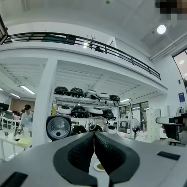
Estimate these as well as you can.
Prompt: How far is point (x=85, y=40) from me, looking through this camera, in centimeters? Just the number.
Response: 223.8

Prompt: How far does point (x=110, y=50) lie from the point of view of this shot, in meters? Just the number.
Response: 2.433

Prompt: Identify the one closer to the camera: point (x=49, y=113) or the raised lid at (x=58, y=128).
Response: raised lid at (x=58, y=128)

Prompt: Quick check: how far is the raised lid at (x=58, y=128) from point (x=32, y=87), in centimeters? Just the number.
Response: 437.3

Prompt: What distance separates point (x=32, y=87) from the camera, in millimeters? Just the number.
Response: 3456

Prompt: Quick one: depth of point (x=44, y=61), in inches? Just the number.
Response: 57.0

